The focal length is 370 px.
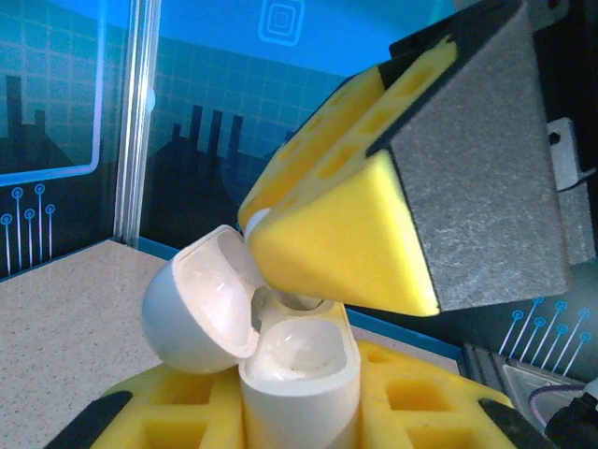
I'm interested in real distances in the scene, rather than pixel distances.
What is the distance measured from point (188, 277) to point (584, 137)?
0.282 ft

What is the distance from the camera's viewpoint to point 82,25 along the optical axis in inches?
22.55

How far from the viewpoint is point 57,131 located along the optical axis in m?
0.585

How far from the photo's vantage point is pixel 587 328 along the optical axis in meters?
0.602

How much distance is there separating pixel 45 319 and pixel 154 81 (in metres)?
0.465

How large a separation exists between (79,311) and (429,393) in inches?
22.62

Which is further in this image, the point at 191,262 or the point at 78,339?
the point at 78,339

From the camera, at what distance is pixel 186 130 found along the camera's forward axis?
714mm

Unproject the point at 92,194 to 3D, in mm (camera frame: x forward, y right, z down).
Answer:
(692, -397, -57)

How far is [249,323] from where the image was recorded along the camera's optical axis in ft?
0.222

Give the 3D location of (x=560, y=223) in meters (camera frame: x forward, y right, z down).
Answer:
(0.070, 0.051, 0.000)

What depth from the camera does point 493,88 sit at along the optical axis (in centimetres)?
6.0

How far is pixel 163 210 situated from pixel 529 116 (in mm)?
788

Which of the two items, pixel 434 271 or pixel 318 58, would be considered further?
pixel 318 58

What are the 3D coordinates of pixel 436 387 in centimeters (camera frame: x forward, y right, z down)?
(6.5, 2.5, 3.0)

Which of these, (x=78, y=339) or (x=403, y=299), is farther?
(x=78, y=339)

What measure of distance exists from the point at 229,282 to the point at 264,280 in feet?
0.033

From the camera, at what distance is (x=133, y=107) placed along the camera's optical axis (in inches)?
27.58

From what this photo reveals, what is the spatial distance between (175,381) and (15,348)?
1.639 ft

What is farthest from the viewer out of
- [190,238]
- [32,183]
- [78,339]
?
[190,238]

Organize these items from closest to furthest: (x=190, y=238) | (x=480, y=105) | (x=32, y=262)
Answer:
(x=480, y=105) < (x=32, y=262) < (x=190, y=238)

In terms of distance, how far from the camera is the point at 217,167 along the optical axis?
28.24 inches

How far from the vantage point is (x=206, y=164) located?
722 mm
